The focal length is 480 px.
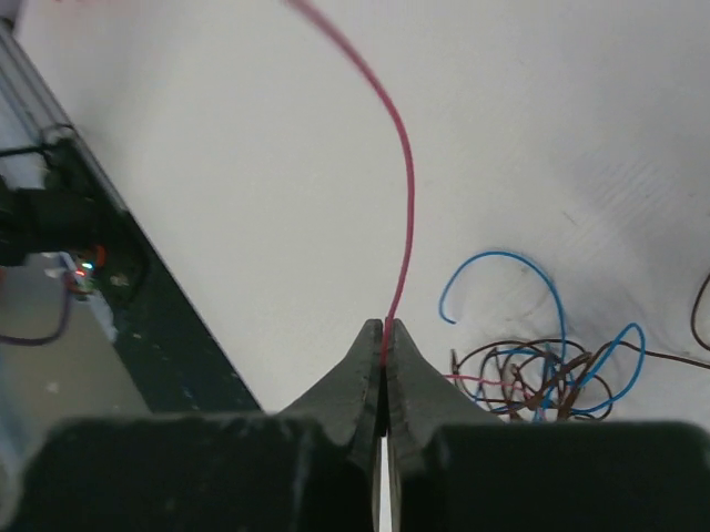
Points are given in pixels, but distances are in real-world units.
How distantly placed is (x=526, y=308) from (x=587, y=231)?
5.3 centimetres

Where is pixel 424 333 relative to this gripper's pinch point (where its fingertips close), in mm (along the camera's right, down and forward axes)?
(35, 23, 153)

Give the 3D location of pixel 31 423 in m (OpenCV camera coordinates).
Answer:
(-0.430, 0.211, 0.665)

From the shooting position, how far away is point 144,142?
1.507 feet

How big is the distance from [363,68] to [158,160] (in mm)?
232

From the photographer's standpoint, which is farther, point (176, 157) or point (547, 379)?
point (176, 157)

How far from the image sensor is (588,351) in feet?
0.80

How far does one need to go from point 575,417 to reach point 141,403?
425 millimetres

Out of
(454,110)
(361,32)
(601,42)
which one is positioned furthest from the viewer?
(361,32)

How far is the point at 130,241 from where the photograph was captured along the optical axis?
0.48m

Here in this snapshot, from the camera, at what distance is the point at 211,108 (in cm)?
40.2

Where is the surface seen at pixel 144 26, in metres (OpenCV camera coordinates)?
(-0.189, -0.217, 0.445)

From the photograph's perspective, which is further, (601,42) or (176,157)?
(176,157)

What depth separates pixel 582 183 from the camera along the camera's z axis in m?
0.24

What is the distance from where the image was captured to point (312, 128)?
13.44 inches

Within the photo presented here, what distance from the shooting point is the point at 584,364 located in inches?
9.70

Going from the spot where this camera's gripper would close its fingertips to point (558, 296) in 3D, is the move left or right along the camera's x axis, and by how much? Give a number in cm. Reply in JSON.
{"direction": "right", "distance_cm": 10.1}

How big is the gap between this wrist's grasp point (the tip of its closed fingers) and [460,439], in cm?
11.7

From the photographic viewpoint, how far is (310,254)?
35.2cm

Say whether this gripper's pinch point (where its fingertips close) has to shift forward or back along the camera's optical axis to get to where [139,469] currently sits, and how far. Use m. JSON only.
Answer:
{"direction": "back", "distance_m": 0.116}

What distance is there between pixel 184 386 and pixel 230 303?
0.11 meters

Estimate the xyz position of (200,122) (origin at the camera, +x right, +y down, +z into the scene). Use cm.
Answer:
(-12.9, -12.0, 41.2)

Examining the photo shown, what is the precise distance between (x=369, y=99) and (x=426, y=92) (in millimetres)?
41

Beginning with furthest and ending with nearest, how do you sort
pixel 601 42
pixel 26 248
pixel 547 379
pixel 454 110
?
pixel 26 248 > pixel 454 110 > pixel 547 379 > pixel 601 42

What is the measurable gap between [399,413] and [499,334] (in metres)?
0.21

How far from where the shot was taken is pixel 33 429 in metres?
0.66

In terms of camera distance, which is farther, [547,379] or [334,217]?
[334,217]
